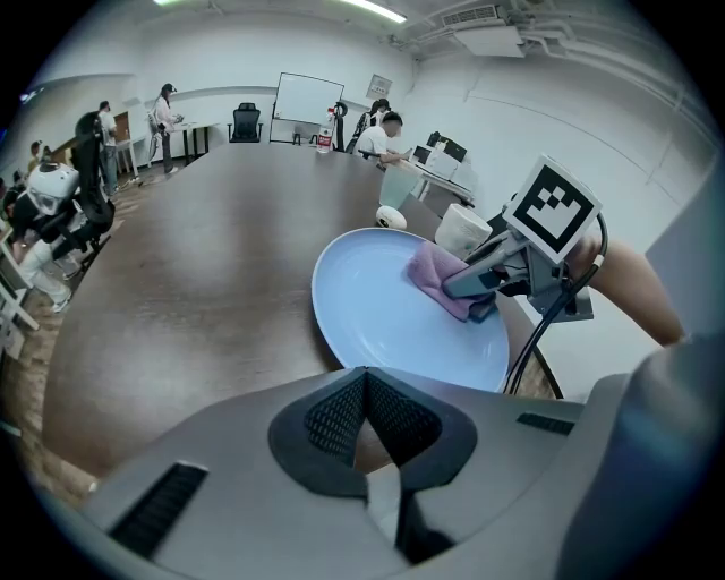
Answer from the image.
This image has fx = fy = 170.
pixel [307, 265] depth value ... 0.212 meters.
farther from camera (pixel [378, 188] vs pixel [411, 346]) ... Pixel [378, 188].
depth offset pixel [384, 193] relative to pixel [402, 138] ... -2.606 meters.
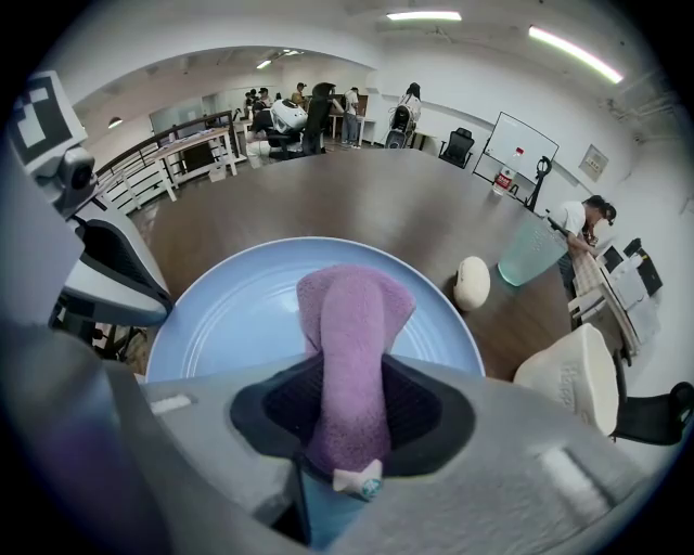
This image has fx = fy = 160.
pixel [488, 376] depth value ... 0.119 meters.
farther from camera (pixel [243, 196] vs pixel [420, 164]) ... Pixel [420, 164].
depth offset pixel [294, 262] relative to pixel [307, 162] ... -0.265 meters.
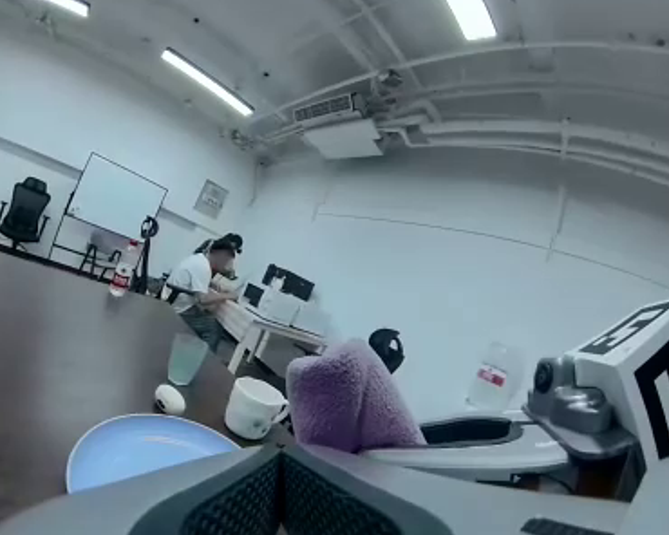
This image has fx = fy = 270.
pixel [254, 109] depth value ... 3.184 meters.
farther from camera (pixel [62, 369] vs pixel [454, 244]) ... Pixel [454, 244].
